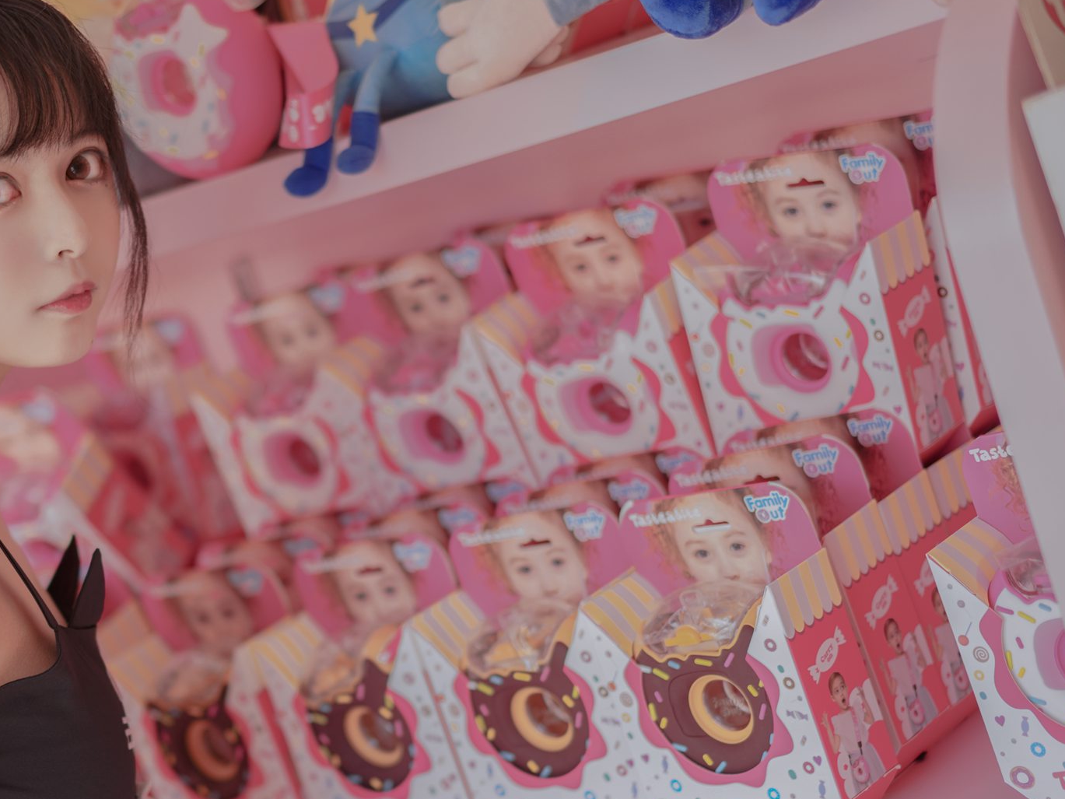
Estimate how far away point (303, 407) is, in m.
2.144
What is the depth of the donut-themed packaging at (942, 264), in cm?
188.1
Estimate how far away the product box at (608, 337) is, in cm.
198.1
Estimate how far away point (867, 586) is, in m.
1.762
